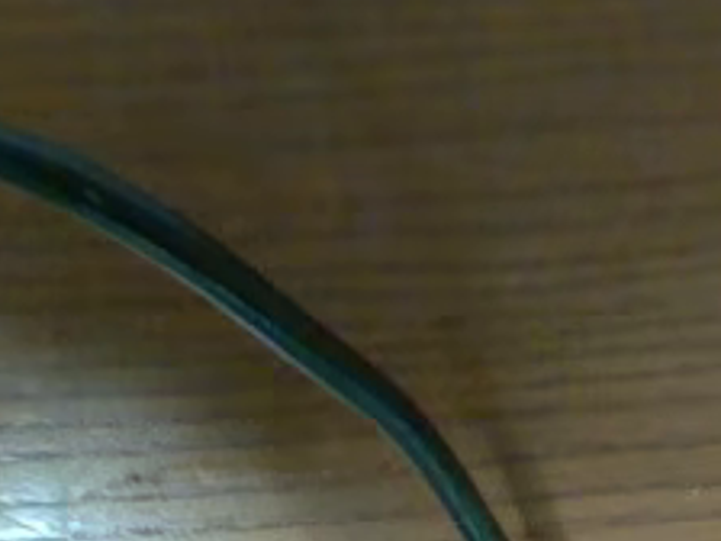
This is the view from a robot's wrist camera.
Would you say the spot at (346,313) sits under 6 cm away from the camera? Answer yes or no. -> No
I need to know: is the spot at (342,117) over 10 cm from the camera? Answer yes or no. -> Yes
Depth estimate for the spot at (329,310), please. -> 13.9 cm
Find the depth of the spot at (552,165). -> 14.4 cm
